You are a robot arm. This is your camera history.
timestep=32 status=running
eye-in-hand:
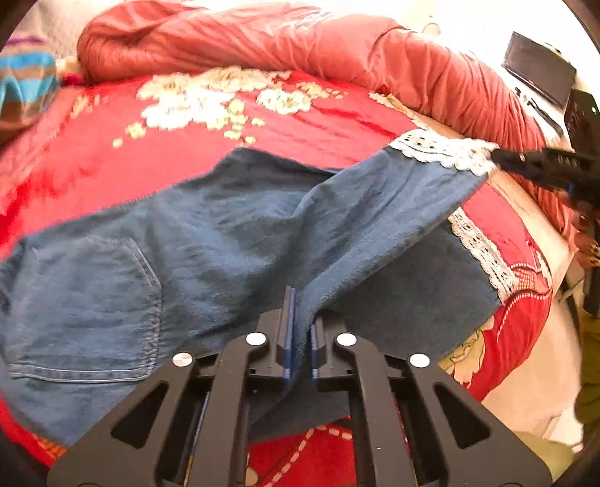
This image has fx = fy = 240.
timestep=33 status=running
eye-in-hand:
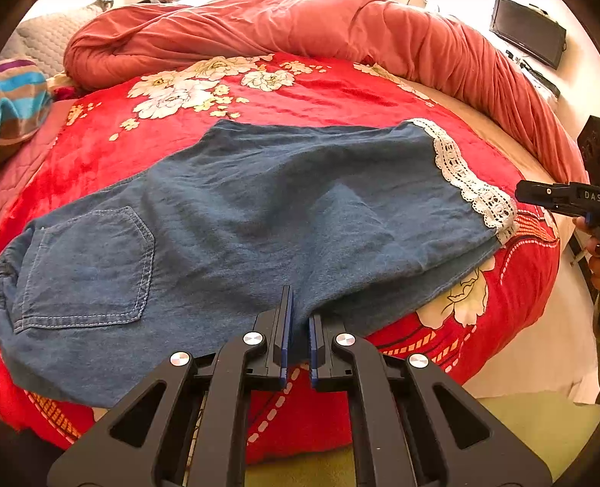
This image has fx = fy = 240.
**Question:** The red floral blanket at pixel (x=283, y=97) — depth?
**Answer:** about 12.8 in

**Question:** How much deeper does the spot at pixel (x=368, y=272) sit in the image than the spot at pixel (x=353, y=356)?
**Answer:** about 2.2 in

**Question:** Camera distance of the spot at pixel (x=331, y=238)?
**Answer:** about 5.8 in

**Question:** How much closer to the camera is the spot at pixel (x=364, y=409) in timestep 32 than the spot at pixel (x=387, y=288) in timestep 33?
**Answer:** 3.4 in

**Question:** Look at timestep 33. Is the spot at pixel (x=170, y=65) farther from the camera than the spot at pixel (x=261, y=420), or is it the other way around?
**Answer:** the spot at pixel (x=170, y=65)

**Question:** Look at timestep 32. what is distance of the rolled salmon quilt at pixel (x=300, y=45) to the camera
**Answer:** about 17.2 in

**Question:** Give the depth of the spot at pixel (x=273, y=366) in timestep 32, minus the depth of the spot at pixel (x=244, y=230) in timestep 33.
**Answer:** -3.1 in

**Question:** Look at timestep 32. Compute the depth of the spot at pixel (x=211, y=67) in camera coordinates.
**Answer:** about 17.5 in

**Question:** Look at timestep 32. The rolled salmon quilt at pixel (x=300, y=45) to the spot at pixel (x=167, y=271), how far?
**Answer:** about 24.0 in

